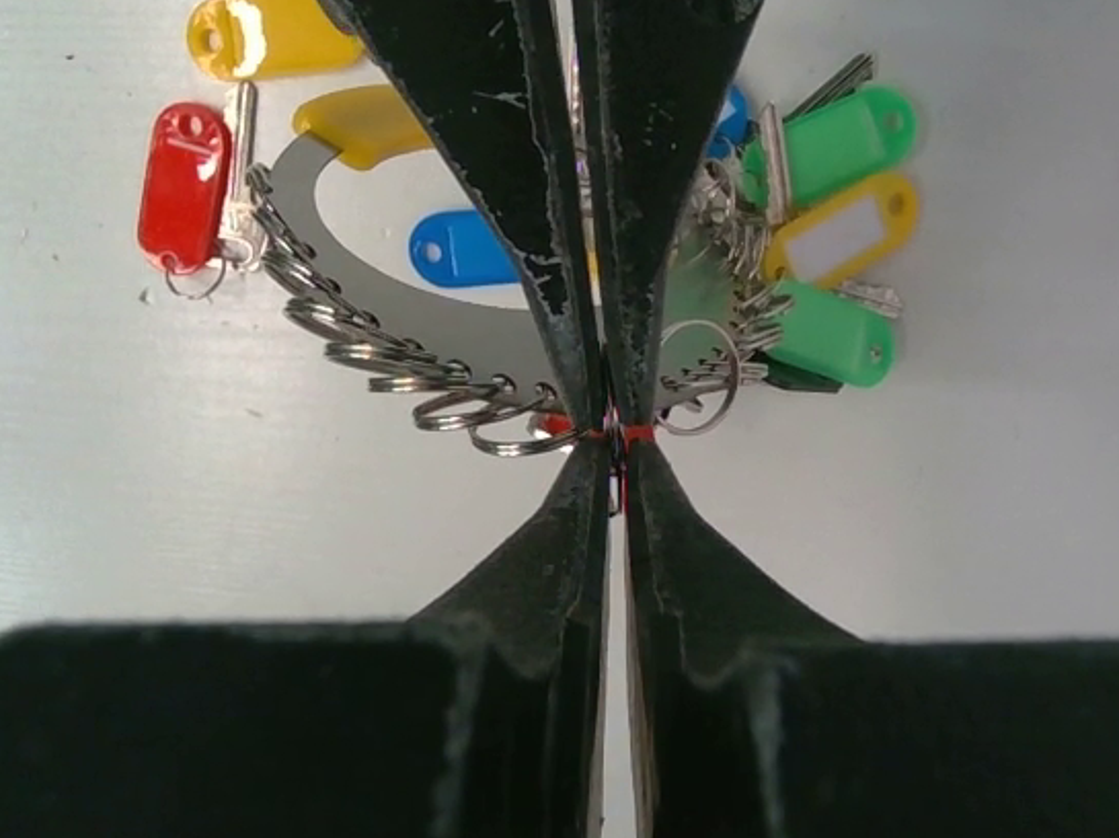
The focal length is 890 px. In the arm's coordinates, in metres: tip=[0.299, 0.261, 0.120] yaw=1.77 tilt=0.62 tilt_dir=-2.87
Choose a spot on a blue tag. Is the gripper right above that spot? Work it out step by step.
Blue tag: pixel (458, 257)
Where the gripper would land: (639, 312)
Offset right in the image ≈ -0.051 m
Offset up in the image ≈ 0.017 m
Image right, in the arm's axes = (cos(yaw), sin(yaw)) = (cos(1.77), sin(1.77)) = (-0.198, 0.980)
Image up, in the arm's axes = (-sin(yaw), cos(yaw)) = (-0.980, -0.198)
Move = offset right × image right + offset up × image up = -0.051 × (-0.198, 0.980) + 0.017 × (-0.980, -0.198) = (-0.007, -0.053) m
Target = tip + move = (0.299, 0.261) + (-0.007, -0.053) = (0.292, 0.208) m
Distance to move = √((-0.007)² + (-0.053)²) = 0.053 m
Lined up (within 0.02 m)? 0.053 ≥ 0.02, so no
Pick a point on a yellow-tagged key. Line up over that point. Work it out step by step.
Yellow-tagged key: pixel (259, 35)
Where the gripper would land: (639, 312)
Offset right in the image ≈ -0.102 m
Offset up in the image ≈ 0.077 m
Image right, in the arm's axes = (cos(yaw), sin(yaw)) = (cos(1.77), sin(1.77)) = (-0.198, 0.980)
Image up, in the arm's axes = (-sin(yaw), cos(yaw)) = (-0.980, -0.198)
Move = offset right × image right + offset up × image up = -0.102 × (-0.198, 0.980) + 0.077 × (-0.980, -0.198) = (-0.055, -0.115) m
Target = tip + move = (0.299, 0.261) + (-0.055, -0.115) = (0.244, 0.146) m
Distance to move = √((-0.055)² + (-0.115)²) = 0.127 m
Lined up before moving (within 0.02 m)? 0.127 ≥ 0.02, so no
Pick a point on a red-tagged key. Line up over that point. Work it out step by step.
Red-tagged key: pixel (194, 140)
Where the gripper would land: (639, 312)
Offset right in the image ≈ -0.124 m
Offset up in the image ≈ 0.049 m
Image right, in the arm's axes = (cos(yaw), sin(yaw)) = (cos(1.77), sin(1.77)) = (-0.198, 0.980)
Image up, in the arm's axes = (-sin(yaw), cos(yaw)) = (-0.980, -0.198)
Move = offset right × image right + offset up × image up = -0.124 × (-0.198, 0.980) + 0.049 × (-0.980, -0.198) = (-0.023, -0.131) m
Target = tip + move = (0.299, 0.261) + (-0.023, -0.131) = (0.276, 0.130) m
Distance to move = √((-0.023)² + (-0.131)²) = 0.133 m
Lined up before moving (within 0.02 m)? 0.133 ≥ 0.02, so no
